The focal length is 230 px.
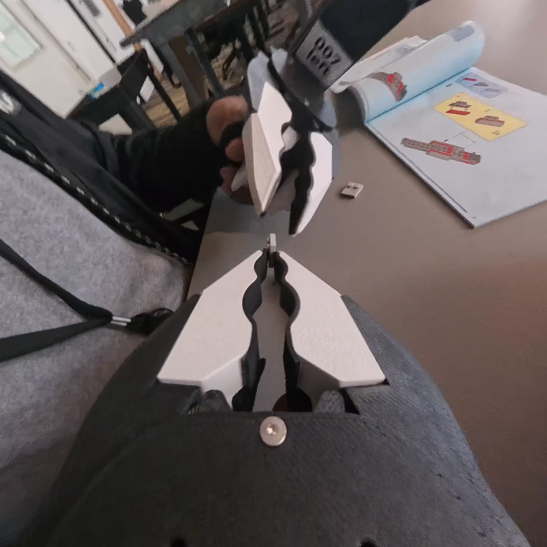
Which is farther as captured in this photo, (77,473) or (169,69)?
(169,69)

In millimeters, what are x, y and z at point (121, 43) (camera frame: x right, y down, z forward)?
(-937, -1420, 1417)

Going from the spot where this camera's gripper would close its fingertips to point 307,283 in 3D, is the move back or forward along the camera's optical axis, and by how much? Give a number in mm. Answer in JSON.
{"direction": "back", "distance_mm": 49}

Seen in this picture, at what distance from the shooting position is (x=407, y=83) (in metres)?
0.26

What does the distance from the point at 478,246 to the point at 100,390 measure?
0.31 metres

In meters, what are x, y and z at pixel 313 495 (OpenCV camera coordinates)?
(0.007, 0.041, 0.042)

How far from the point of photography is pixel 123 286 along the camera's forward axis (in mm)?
228

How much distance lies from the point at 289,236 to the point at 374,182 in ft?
0.34

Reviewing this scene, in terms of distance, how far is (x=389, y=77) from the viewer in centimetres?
26.1

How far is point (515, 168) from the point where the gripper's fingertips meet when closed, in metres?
0.21

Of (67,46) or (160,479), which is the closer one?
(160,479)

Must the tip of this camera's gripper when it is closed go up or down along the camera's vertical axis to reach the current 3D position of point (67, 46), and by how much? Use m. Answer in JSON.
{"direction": "up", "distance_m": 2.957}

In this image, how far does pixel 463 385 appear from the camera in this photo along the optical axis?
0.446 feet

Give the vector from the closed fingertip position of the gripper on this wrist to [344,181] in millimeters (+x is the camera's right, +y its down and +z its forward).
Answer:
(81, -89, 105)

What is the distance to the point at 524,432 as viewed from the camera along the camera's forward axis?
0.387ft

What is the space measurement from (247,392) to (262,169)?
16.3 cm

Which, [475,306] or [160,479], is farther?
[475,306]

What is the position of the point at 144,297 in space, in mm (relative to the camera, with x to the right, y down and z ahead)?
(-136, 25, 241)

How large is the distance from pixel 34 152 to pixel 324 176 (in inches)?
9.93

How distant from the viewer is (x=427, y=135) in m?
0.24

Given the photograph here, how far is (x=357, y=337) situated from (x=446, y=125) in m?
0.28

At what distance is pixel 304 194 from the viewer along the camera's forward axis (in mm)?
148

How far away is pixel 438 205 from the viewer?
0.20 metres

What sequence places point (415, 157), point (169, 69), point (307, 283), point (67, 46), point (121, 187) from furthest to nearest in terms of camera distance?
point (67, 46)
point (169, 69)
point (121, 187)
point (415, 157)
point (307, 283)

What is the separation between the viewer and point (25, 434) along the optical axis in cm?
14.4

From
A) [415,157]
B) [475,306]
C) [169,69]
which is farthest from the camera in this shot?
[169,69]

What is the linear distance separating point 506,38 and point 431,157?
205 mm
